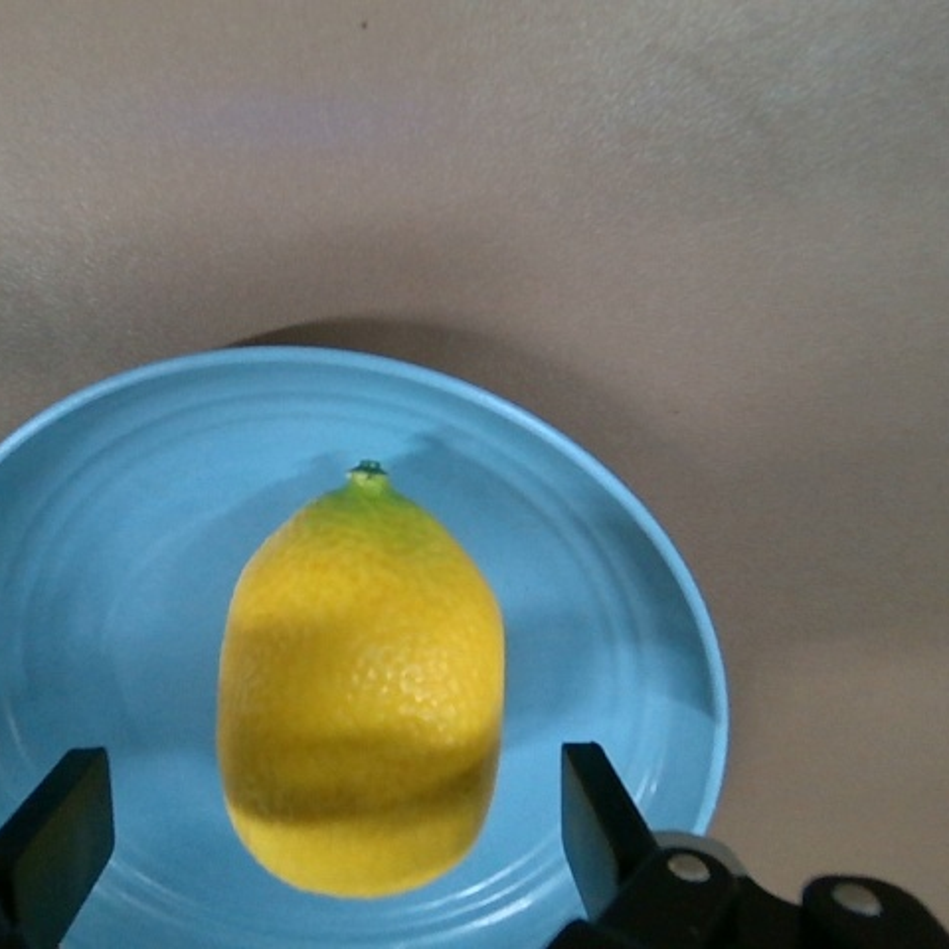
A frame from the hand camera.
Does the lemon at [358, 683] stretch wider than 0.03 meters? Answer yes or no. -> Yes
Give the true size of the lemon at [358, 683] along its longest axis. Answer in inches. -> 3.5
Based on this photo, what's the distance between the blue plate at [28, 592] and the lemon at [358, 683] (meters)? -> 0.094
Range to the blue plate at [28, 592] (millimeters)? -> 185
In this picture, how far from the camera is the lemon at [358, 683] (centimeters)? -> 14.0
